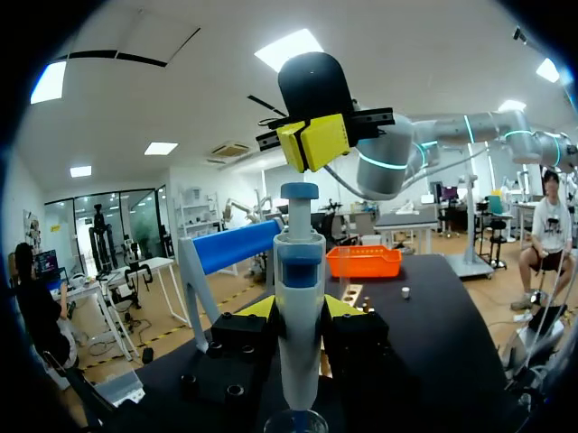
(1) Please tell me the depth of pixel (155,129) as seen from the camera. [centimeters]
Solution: 216.2
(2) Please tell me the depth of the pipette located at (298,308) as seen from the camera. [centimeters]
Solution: 8.9
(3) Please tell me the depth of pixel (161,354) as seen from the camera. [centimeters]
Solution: 106.6
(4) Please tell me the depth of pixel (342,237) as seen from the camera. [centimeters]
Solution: 286.4
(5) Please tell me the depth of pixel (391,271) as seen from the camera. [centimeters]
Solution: 62.8
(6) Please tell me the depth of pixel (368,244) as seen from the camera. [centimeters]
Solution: 376.3
